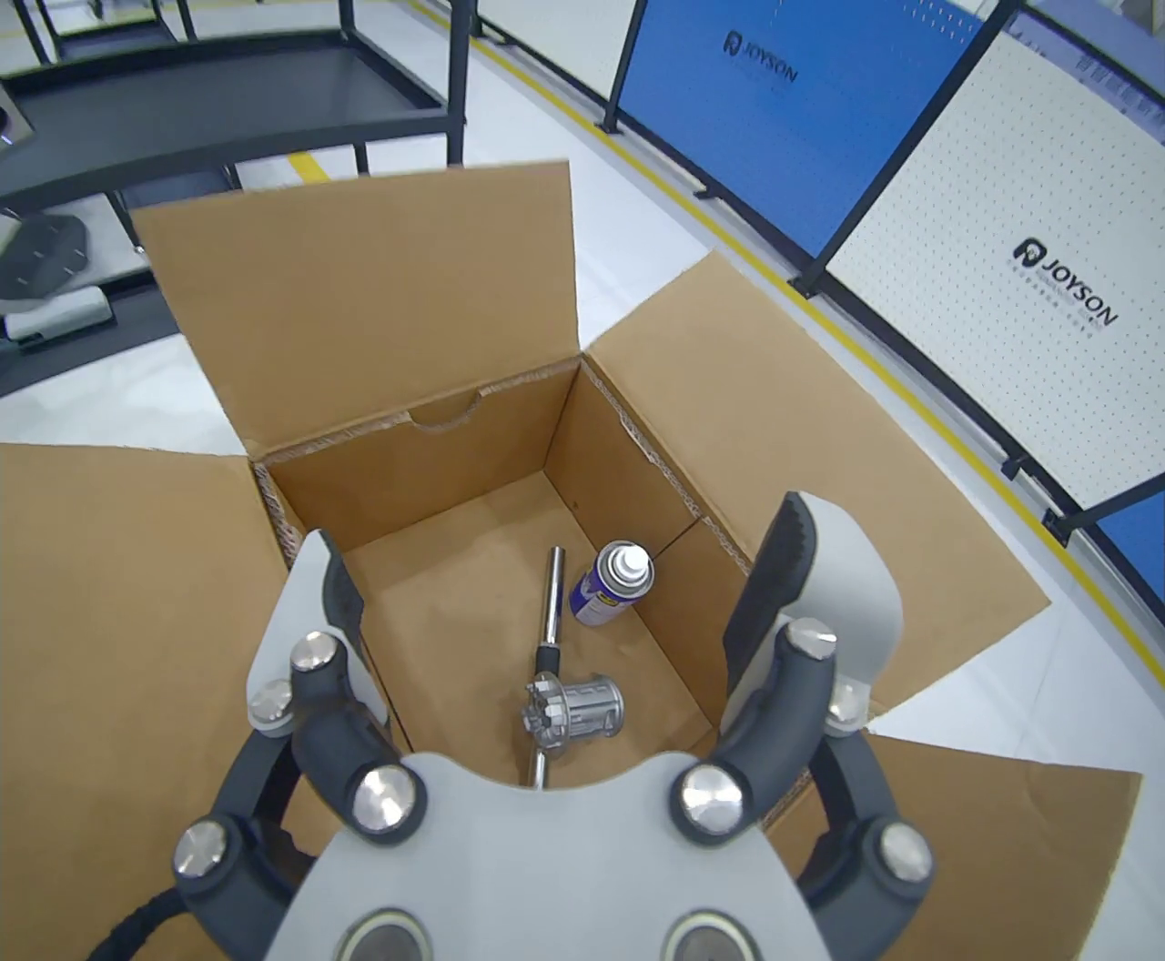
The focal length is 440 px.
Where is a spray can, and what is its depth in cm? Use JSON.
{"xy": [613, 583], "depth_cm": 30.2}
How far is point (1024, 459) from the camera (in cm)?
167.8
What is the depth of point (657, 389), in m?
0.30
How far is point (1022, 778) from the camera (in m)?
0.13
